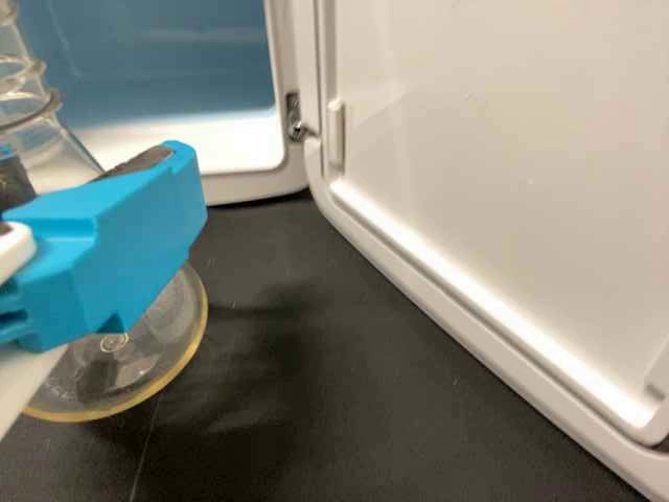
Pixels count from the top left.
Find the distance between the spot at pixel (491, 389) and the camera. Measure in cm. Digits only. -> 20.7
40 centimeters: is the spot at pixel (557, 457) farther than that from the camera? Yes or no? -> no
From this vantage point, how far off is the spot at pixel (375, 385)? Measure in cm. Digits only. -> 21.1
